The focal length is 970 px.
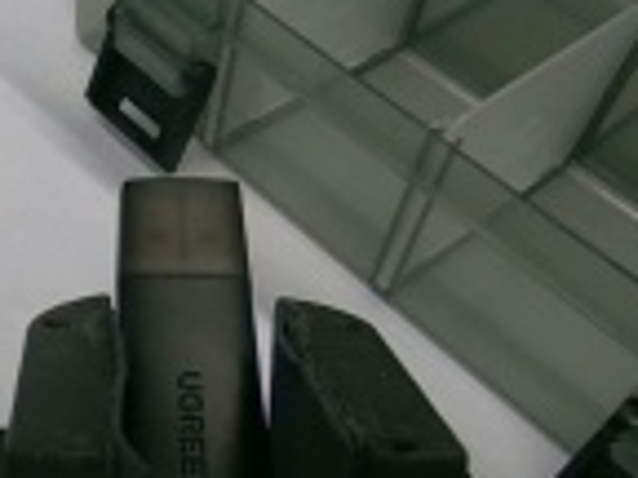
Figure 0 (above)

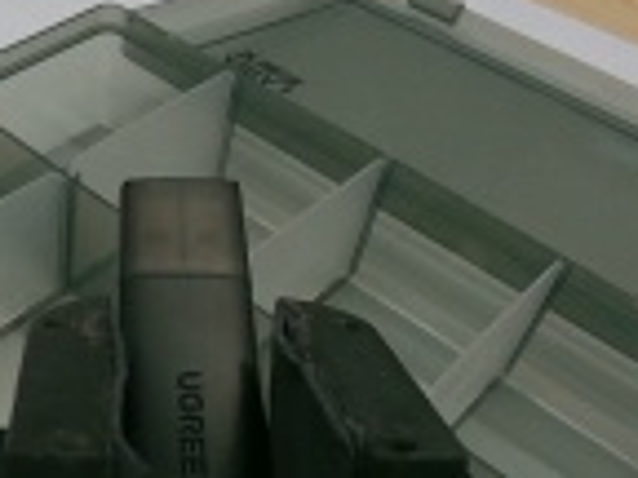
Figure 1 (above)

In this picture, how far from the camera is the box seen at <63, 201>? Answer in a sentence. Seen from the camera, the box seen at <63, 201> lies at a depth of 22.4 cm.
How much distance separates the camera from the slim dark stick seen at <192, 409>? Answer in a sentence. The camera's distance to the slim dark stick seen at <192, 409> comes out to 8.9 cm.
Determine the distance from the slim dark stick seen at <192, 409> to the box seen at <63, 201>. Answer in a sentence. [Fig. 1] The box seen at <63, 201> lies at a distance from the slim dark stick seen at <192, 409> of about 14.7 cm.
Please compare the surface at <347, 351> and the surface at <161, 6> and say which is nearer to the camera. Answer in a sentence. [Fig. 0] Between the surface at <347, 351> and the surface at <161, 6>, the one that comes first in depth is the surface at <347, 351>.
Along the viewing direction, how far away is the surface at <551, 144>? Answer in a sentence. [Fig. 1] The surface at <551, 144> sits 33.8 cm from the camera.
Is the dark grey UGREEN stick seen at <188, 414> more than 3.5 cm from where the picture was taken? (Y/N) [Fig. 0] Y
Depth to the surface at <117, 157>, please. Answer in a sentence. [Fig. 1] The range from the camera to the surface at <117, 157> is 23.9 cm.
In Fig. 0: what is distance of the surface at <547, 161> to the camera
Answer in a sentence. The depth of the surface at <547, 161> is 21.3 cm.
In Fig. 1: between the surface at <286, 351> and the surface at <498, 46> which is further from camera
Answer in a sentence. Between the surface at <498, 46> and the surface at <286, 351>, the one that lies farther from the camera is the surface at <498, 46>.
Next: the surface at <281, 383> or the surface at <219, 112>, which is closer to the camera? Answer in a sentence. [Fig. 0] When the surface at <281, 383> and the surface at <219, 112> are compared by distance to the camera, the closer is the surface at <281, 383>.
